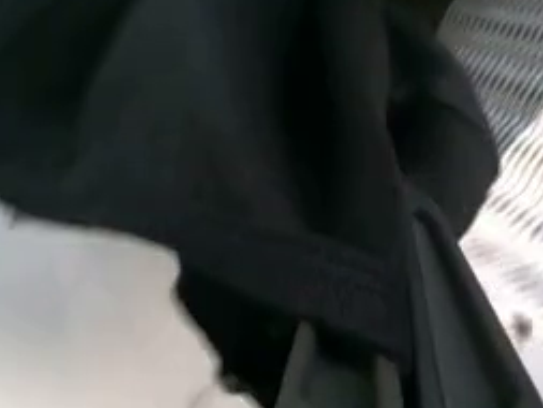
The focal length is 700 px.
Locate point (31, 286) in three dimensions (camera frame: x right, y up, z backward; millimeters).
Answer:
(-226, -79, -680)

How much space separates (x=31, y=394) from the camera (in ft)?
2.293

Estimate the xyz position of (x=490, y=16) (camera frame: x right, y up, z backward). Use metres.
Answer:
(0.169, 0.144, -0.526)

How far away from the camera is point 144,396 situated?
742mm

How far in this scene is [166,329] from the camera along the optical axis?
2.411ft

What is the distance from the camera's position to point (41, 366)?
0.698 meters

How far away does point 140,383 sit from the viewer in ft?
2.420

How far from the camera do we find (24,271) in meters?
0.675

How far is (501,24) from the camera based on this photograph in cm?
51.4

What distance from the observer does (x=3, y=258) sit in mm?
665

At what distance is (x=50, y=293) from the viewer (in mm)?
688
